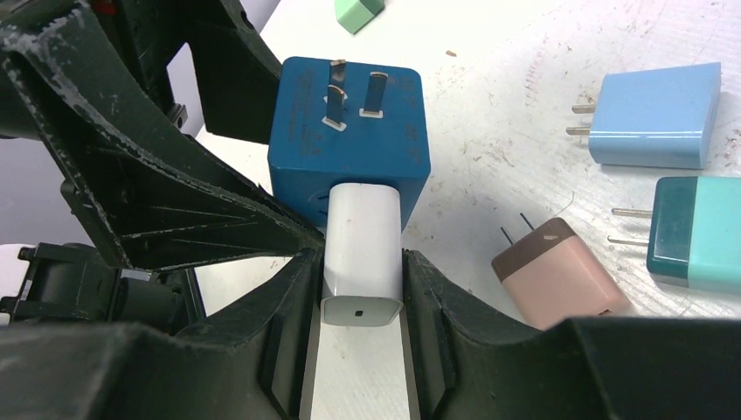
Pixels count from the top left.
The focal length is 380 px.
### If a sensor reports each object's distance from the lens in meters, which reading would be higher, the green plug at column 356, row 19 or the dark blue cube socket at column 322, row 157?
the green plug

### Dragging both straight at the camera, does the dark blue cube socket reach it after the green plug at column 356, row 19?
no

